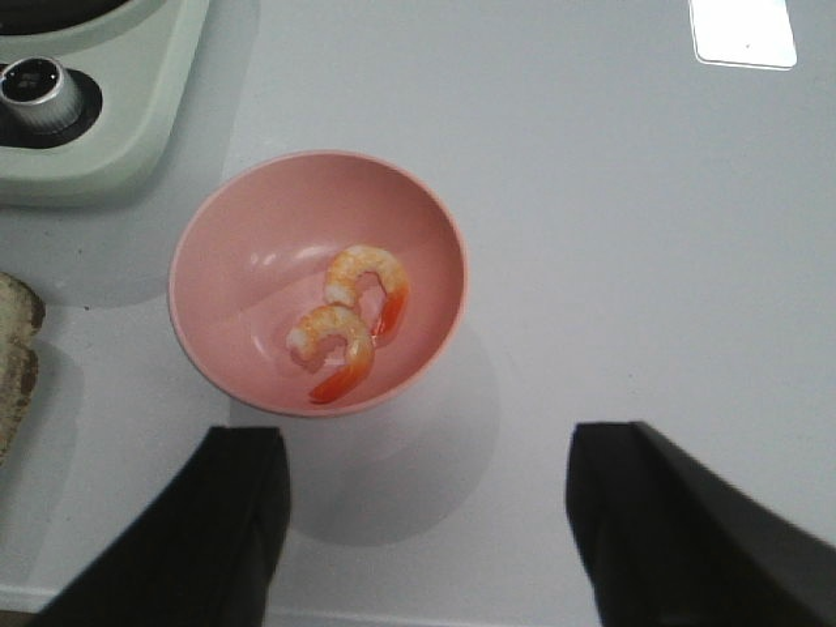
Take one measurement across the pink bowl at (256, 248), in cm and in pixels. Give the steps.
Physical size ≈ 13.2 cm
Edges: (169, 284), (465, 284)
Size in the image = 465 − 169 = 296 px
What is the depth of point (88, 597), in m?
0.07
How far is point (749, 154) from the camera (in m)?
0.40
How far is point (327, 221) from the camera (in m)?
0.34
